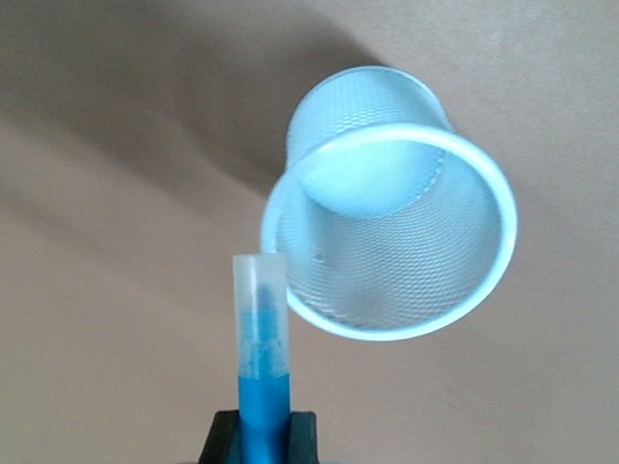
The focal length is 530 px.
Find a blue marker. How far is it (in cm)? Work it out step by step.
Location: (261, 273)
Edges: (240, 414), (289, 412)
Apparent size = √((289 - 240)² + (414 - 412)²) = 49 px
Actual size ≈ 1.4 cm
Distance from the camera = focal length · actual size / apparent size = 530 · 1.4 / 49 = 15.1 cm
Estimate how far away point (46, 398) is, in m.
0.371
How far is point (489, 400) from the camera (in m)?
0.365
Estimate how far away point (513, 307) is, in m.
0.320
